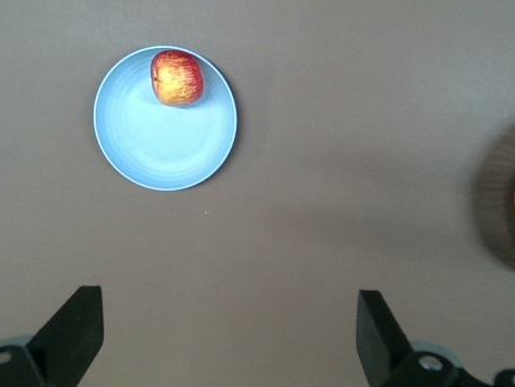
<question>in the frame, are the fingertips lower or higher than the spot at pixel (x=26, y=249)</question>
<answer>The fingertips are lower in the frame.</answer>
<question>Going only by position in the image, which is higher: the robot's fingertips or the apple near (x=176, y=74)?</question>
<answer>The apple near (x=176, y=74) is higher in the image.</answer>
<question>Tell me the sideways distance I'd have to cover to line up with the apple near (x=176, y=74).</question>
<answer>Looks like 9.2 cm to the left.</answer>
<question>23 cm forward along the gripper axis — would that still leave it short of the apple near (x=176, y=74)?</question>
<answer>yes</answer>
